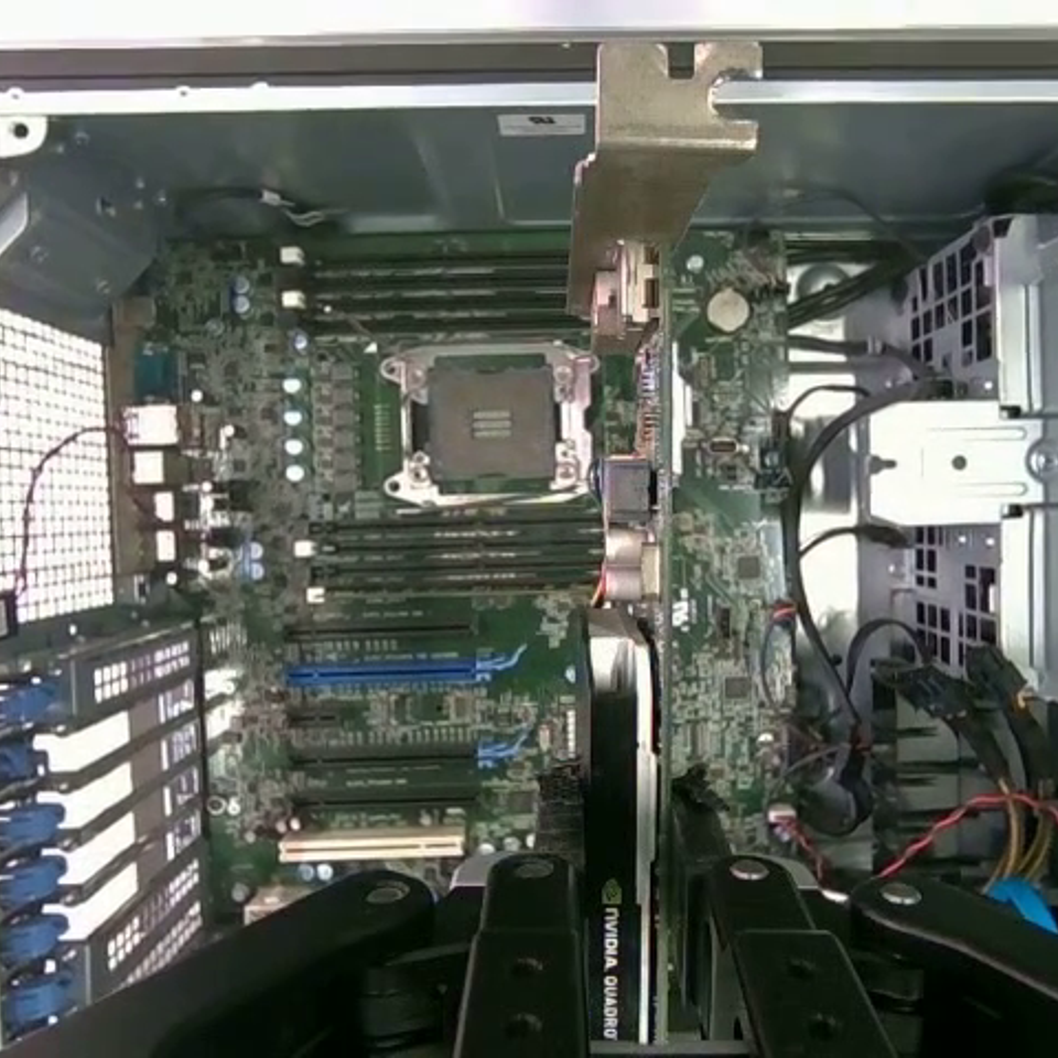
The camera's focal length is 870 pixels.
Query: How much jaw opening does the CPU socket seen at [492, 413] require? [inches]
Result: 3.4 in
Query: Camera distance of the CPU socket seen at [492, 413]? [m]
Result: 0.411 m
